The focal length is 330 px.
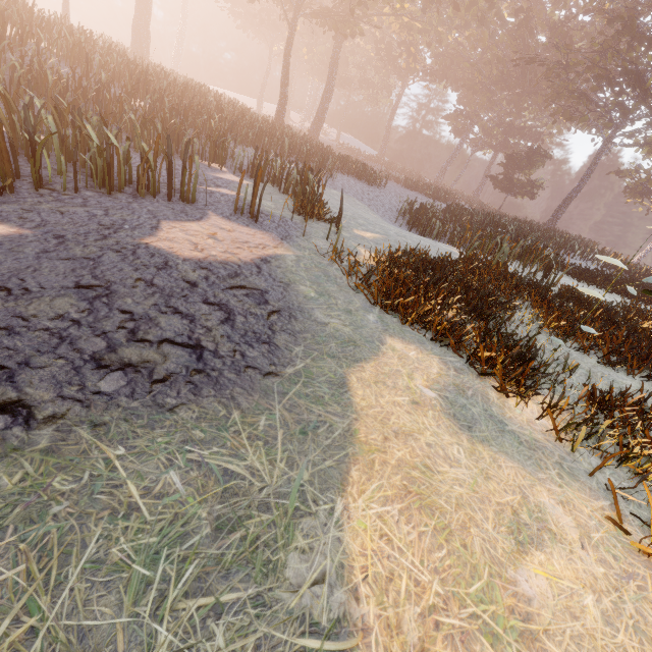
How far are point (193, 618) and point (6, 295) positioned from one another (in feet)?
10.1

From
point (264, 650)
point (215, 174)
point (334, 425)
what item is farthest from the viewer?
point (215, 174)

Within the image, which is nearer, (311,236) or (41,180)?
(41,180)

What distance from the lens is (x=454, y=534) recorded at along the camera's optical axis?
2182 millimetres

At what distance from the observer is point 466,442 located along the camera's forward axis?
3.02 meters

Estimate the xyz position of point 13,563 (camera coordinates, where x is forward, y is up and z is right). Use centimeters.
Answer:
(144, -105, -138)

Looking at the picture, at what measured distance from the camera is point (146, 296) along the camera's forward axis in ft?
11.5

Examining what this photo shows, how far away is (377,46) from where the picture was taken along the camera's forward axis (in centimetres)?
4500

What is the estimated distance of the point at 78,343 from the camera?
2650 mm

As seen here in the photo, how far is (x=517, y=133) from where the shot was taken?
46.6m

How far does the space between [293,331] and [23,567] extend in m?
2.71

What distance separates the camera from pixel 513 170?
38.6 meters

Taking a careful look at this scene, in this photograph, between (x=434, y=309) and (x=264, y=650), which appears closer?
(x=264, y=650)

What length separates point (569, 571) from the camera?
221 cm

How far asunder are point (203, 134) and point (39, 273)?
14836 mm

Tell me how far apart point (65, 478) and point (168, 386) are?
86cm

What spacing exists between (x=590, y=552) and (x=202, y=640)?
2.69m

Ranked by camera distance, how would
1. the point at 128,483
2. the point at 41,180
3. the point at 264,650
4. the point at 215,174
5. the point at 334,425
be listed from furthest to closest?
the point at 215,174 > the point at 41,180 > the point at 334,425 > the point at 128,483 > the point at 264,650

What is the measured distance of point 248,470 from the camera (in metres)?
2.13

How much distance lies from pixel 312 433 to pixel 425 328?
2931 millimetres

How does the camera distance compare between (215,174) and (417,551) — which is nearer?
(417,551)

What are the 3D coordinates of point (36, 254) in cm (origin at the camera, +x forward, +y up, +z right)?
(359, 79, -319)

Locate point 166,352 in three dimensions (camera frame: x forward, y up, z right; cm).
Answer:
(285, -24, -139)
